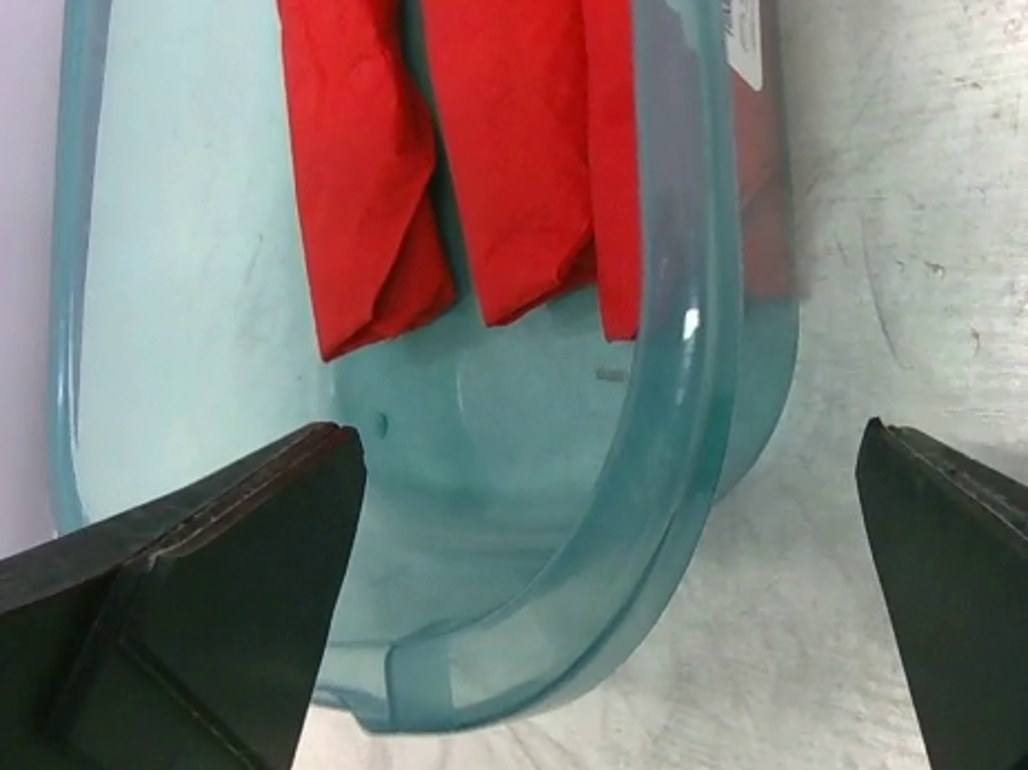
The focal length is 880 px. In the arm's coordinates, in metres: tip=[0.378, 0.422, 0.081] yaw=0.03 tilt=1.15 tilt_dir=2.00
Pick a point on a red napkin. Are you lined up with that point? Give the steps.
Red napkin: at (360, 127)
Spot straight below the gripper: (801, 435)
Error right in the image ≈ -0.131 m
Error up in the image ≈ 0.096 m
Image right, in the arm's axes = (cos(yaw), sin(yaw)) = (cos(0.03), sin(0.03)) = (1.000, 0.030)
Image up, in the arm's axes = (-sin(yaw), cos(yaw)) = (-0.030, 1.000)
Move = error right × image right + error up × image up = -0.131 × (1.000, 0.030) + 0.096 × (-0.030, 1.000) = (-0.134, 0.092) m
Target = tip + move = (0.378, 0.422) + (-0.134, 0.092) = (0.244, 0.514) m
Distance to move = √((-0.134)² + 0.092²) = 0.163 m
Lined up (within 0.02 m)? 0.163 ≥ 0.02, so no
